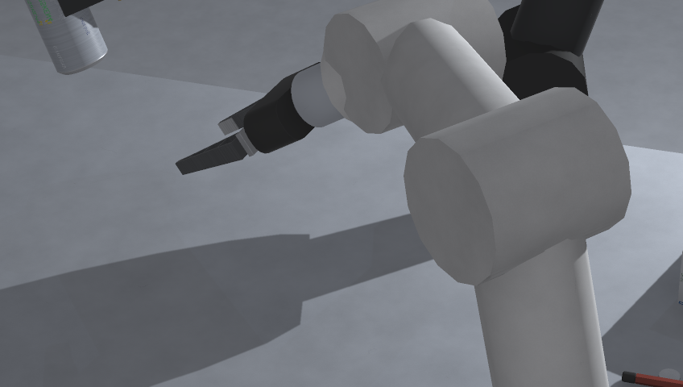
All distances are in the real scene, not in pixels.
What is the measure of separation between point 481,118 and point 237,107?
81.8cm

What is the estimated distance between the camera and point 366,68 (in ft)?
4.600

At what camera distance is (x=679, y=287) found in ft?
5.286

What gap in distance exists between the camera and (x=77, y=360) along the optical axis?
5.184 ft

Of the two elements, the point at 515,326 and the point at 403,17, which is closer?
the point at 515,326

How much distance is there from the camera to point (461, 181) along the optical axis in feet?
3.663

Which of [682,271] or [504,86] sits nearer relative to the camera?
[504,86]

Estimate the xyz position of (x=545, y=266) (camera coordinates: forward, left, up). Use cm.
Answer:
(114.6, -13.4, -4.8)

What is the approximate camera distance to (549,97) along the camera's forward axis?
116.3 cm

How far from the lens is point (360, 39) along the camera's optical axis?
1395 millimetres

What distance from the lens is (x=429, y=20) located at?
139.5cm

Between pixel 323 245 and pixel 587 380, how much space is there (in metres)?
0.572

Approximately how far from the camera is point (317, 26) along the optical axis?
3833 millimetres

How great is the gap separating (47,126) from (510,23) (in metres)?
0.549

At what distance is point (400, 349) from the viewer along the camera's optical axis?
1.579m

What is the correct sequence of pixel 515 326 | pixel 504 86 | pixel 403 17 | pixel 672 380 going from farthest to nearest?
pixel 672 380, pixel 403 17, pixel 504 86, pixel 515 326

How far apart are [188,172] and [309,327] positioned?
0.182 m

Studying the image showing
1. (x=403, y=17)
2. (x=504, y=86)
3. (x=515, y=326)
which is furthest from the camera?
(x=403, y=17)

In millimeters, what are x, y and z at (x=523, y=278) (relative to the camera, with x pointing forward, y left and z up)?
(1149, -120, -56)

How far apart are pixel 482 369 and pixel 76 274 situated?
1.351 ft

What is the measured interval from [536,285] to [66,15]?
2.166ft

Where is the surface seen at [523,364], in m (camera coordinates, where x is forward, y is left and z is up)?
(1.173, -0.122, -0.115)

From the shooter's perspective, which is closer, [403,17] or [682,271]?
[403,17]
